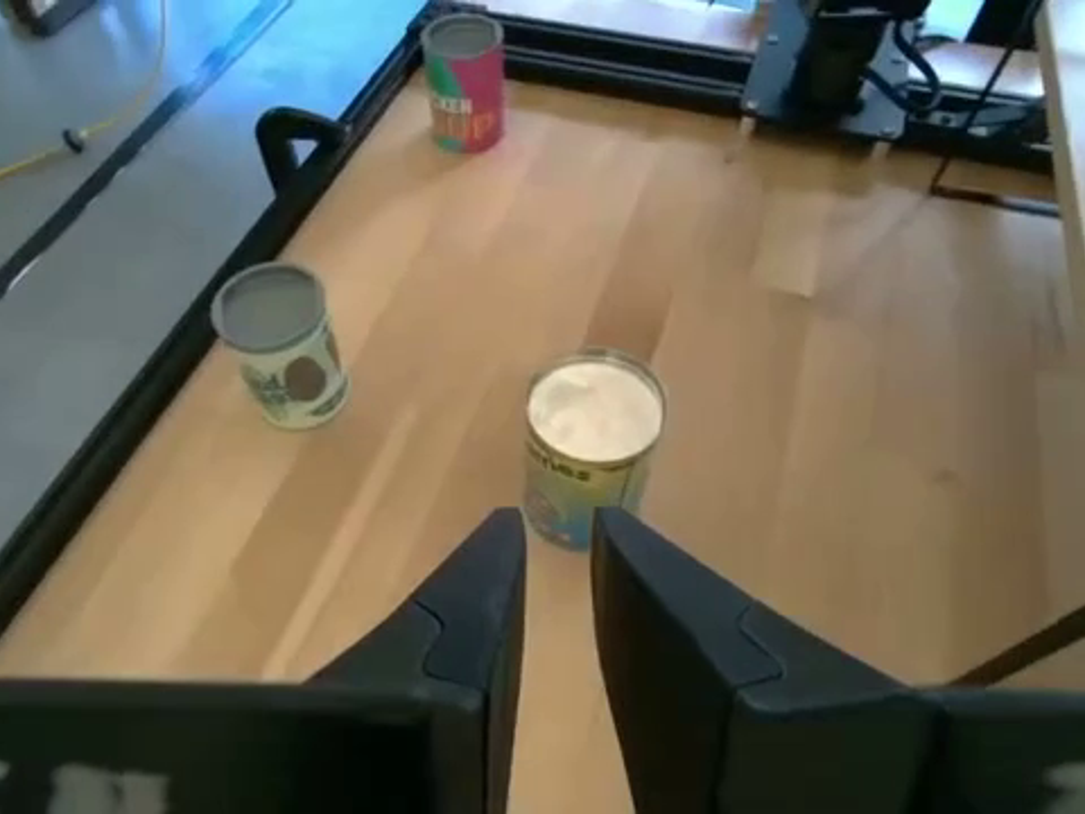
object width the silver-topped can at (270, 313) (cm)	5.1
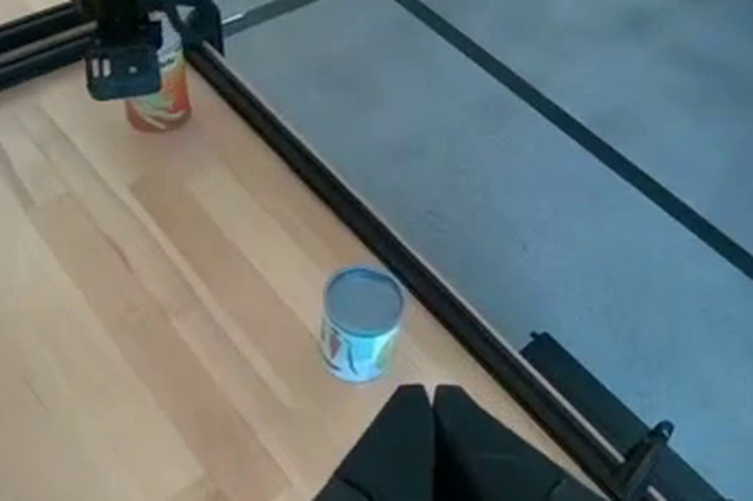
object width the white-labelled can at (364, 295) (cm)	5.8
